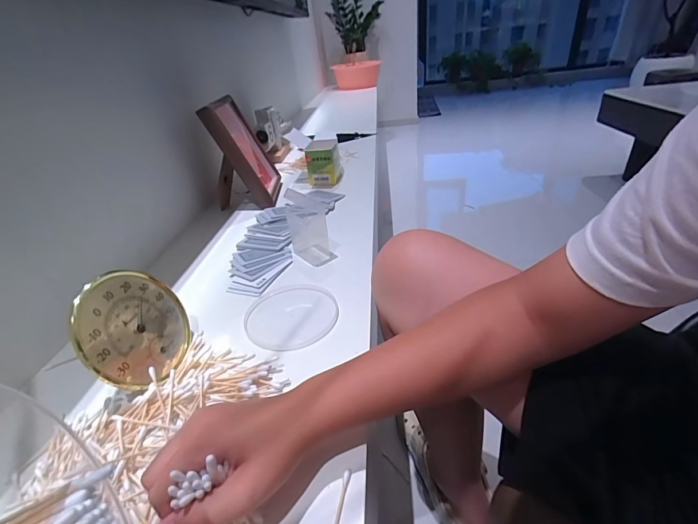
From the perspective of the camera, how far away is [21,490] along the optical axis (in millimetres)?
292

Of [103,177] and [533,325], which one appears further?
[103,177]

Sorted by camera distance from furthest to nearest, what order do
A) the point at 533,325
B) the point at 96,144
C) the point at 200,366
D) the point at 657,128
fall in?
the point at 657,128 > the point at 96,144 > the point at 200,366 > the point at 533,325

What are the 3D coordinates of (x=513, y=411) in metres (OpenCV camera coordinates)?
(0.160, 0.145, 0.343)

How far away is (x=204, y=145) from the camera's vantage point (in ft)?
2.276

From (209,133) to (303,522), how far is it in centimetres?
62.4

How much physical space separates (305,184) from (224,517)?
72.1 cm

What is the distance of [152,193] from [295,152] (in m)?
0.533

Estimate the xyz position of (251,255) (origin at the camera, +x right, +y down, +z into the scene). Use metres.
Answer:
(-0.159, -0.011, 0.576)

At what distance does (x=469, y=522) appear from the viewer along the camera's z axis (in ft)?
1.725

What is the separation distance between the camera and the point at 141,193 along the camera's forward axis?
3.862 feet

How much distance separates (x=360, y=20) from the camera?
2.360 meters

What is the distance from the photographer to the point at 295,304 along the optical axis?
0.465m

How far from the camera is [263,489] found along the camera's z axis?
0.226 metres

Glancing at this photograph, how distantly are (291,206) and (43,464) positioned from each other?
51.1cm

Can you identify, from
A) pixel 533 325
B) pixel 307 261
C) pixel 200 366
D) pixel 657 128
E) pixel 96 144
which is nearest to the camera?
pixel 533 325

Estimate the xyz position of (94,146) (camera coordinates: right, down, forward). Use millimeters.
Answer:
(-746, -338, 1035)

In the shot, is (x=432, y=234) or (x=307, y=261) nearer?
(x=432, y=234)

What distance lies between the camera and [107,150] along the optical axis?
105.0 cm

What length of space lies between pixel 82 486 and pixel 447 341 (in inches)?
9.16

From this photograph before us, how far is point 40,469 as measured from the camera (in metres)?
0.304

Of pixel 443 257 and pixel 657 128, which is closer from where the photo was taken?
pixel 443 257

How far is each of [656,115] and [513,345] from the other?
1.706 meters
